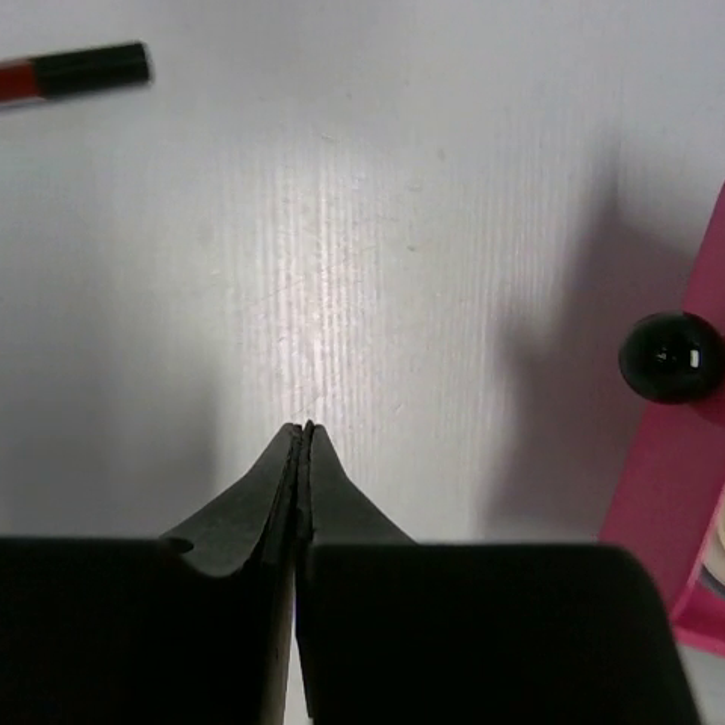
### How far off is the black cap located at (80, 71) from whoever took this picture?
Around 8.0 inches.

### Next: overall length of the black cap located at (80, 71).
Around 1.5 inches.

